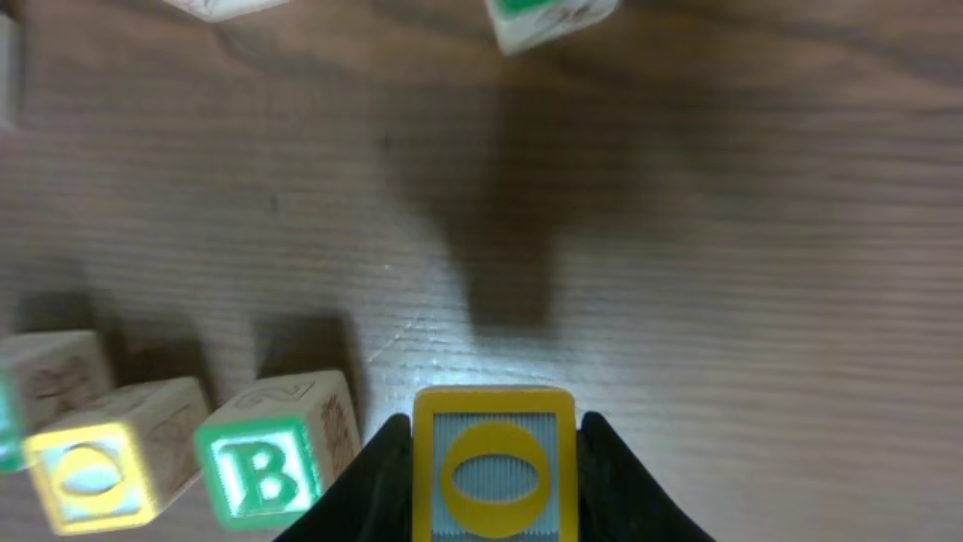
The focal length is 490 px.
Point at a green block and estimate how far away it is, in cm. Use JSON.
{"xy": [259, 465], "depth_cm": 12.4}
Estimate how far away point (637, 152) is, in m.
0.13
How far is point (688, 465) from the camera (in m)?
0.15
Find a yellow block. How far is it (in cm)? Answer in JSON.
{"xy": [78, 456], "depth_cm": 12.7}
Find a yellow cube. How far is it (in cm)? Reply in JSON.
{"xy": [497, 468], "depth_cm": 8.4}
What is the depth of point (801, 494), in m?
0.15
